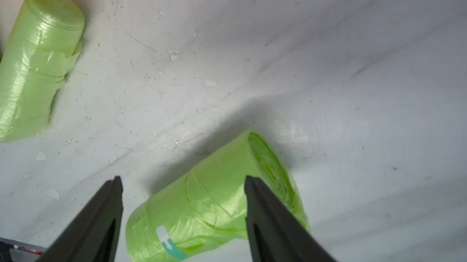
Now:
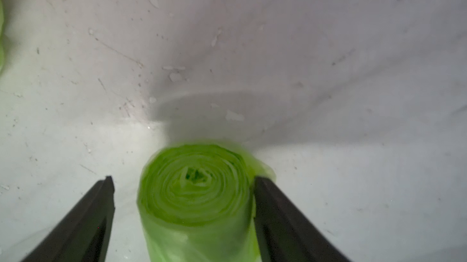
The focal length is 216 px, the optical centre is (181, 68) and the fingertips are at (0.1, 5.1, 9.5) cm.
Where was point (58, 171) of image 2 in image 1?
[102, 127]
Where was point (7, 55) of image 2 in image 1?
[82, 48]
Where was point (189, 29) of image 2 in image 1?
[180, 27]
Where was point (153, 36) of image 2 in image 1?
[161, 32]
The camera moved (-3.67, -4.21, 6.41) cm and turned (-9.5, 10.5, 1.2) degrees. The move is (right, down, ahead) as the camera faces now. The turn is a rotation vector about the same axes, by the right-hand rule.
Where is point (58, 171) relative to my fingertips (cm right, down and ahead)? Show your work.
Same point in image 1: (102, 127)
Lens distortion: small
Corrected for the turn = (102, 127) rotated by (9.5, -10.5, -1.2) degrees = (58, 95)
Disparity in y = 95 - 171 = -76 px
Pixels from centre = 95 - 68 = 27 px
Depth = (focal length × move down - pixels from centre × move ahead) / disparity = (216 × (-4.21) - 27 × 6.41) / (-76) = (-909.36 - 173.07) / (-76) = -1082.43 / (-76) = 14.2 cm
Right of the camera ≈ -8.1 cm
Down from the camera ≈ 6.3 cm
Offset = (right, down, depth) - fingertips = (-8.1, 6.3, 14.2) - (0.1, 5.1, 9.5) = (-8.2, 1.2, 4.7) cm
If I closed now, would that point be between the fingertips? no
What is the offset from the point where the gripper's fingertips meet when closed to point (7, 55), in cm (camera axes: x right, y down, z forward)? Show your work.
Same point in image 1: (82, 48)
Lens distortion: small
Corrected for the turn = (82, 48) rotated by (9.5, -10.5, -1.2) degrees = (24, 9)
Disparity in y = 9 - 55 = -46 px
Pixels from centre = 9 - 68 = -59 px
Depth = (focal length × move down - pixels from centre × move ahead) / disparity = (216 × (-4.21) - (-59) × 6.41) / (-46) = (-909.36 - (-378.19)) / (-46) = -531.17 / (-46) = 11.5 cm
Right of the camera = (x - centre x) × depth / focal length = (7 - 181) × 11.5 / 216 = -9.3 cm
Down from the camera = (y - centre y) × depth / focal length = (55 - 68) × 11.5 / 216 = -0.7 cm
Offset = (right, down, depth) - fingertips = (-9.3, -0.7, 11.5) - (0.1, 5.1, 9.5) = (-9.4, -5.8, 2.0) cm
If I closed now, would that point be between the fingertips? no
